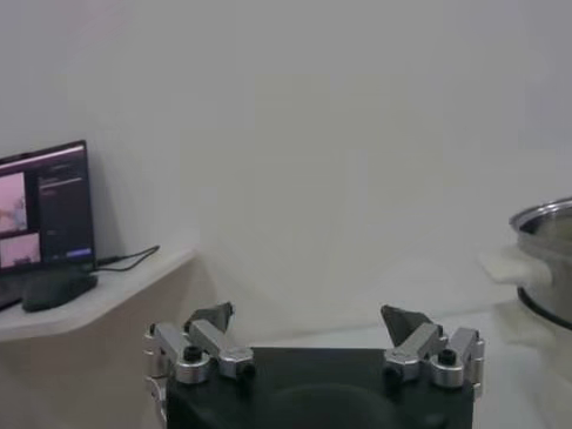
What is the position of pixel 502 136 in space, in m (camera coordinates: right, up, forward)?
(0.380, 0.136, 0.667)

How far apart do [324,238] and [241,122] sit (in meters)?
0.28

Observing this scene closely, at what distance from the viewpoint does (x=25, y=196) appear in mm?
825

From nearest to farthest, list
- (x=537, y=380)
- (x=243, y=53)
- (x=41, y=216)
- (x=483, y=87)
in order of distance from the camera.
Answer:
(x=537, y=380)
(x=483, y=87)
(x=243, y=53)
(x=41, y=216)

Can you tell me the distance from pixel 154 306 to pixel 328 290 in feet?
1.24

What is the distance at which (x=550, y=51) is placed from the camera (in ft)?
2.09

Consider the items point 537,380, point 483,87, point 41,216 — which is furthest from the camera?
point 41,216

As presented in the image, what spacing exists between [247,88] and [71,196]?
425mm

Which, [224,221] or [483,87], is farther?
[224,221]

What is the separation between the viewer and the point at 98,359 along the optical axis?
88.1cm

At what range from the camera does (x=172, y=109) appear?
30.86 inches

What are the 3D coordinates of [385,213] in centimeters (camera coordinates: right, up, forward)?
(18.7, 0.2, 72.0)

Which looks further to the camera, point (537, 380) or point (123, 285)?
point (123, 285)

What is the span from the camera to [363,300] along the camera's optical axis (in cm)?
74.2

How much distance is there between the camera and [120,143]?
814 mm

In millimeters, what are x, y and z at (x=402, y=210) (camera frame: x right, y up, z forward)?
(216, 6, 713)

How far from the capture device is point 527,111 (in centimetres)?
65.4

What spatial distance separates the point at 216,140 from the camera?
2.534 ft

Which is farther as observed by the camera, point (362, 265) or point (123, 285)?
point (362, 265)

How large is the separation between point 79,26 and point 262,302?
68.1 cm

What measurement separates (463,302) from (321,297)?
10.40 inches

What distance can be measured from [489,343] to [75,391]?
0.89 m

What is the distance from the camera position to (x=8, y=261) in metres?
0.82
